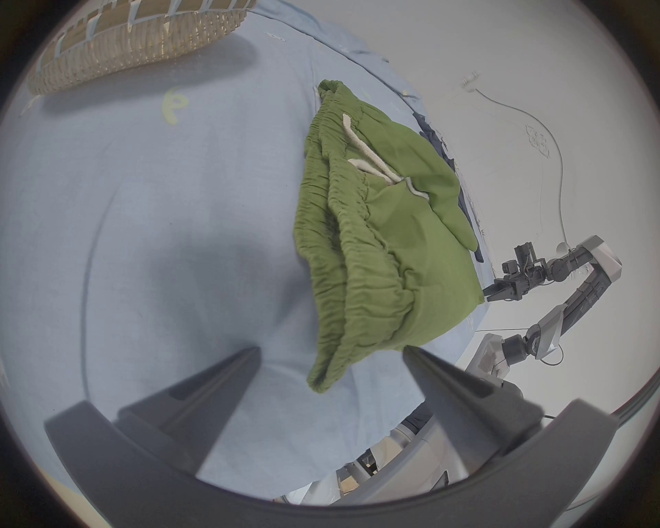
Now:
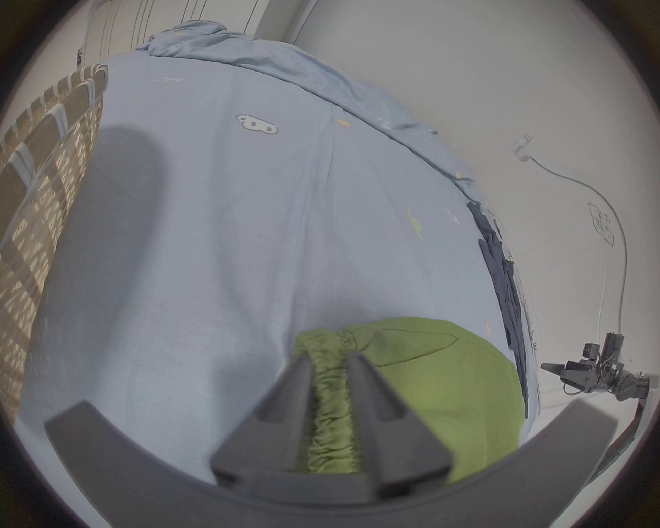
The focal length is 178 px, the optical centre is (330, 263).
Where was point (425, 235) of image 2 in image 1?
[372, 100]
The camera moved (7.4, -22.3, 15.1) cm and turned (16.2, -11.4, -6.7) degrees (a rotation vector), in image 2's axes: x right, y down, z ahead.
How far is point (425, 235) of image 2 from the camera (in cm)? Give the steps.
Match in image 1: (372, 100)
Lens distortion: too large to triangulate
Depth ~ 23.0 cm
